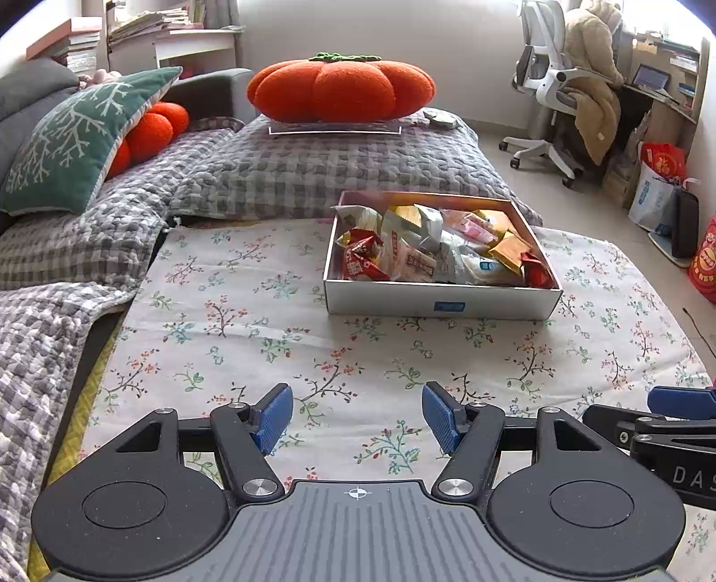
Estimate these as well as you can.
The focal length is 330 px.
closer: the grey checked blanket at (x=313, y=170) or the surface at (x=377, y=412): The surface at (x=377, y=412)
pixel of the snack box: (x=441, y=305)
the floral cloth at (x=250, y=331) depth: 320 millimetres
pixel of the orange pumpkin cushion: (x=340, y=90)
